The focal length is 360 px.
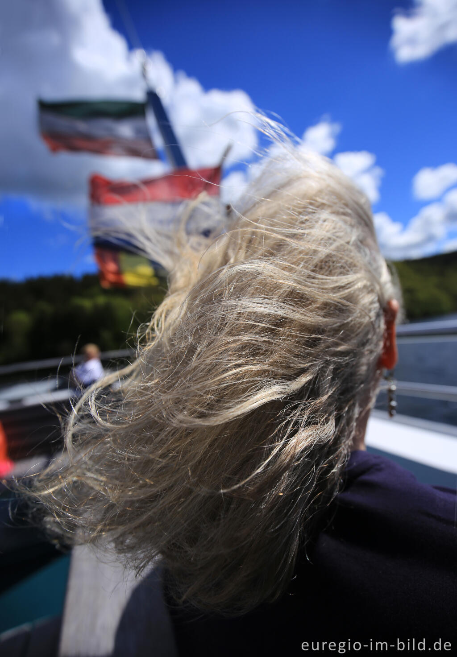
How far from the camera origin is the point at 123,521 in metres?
0.56

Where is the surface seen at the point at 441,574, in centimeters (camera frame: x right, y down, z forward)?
(32, 37, 53)

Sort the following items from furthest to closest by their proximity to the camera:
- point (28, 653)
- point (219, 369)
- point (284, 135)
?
point (28, 653)
point (284, 135)
point (219, 369)

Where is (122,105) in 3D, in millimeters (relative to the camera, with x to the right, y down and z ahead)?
(-1669, -3492, 5590)

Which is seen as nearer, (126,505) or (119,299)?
(126,505)

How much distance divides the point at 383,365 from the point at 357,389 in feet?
0.69

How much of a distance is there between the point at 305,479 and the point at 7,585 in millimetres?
2359

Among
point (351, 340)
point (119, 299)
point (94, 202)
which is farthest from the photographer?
point (119, 299)

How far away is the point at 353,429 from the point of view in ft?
2.33

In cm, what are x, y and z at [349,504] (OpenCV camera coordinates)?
(22, 32, 65)

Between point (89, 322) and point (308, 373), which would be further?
point (89, 322)

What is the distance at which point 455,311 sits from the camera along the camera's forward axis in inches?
671

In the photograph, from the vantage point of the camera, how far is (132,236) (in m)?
1.22

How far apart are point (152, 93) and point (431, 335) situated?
4535 millimetres

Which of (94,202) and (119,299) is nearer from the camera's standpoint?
(94,202)

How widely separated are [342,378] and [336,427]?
0.09 m

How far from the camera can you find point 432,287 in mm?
12617

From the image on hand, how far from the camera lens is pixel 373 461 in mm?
728

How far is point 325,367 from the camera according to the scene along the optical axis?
1.96 ft

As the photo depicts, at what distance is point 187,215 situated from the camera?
3.17 feet

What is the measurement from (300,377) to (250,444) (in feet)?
0.41

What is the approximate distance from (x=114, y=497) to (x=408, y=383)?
2.54m

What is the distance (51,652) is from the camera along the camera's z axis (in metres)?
1.17
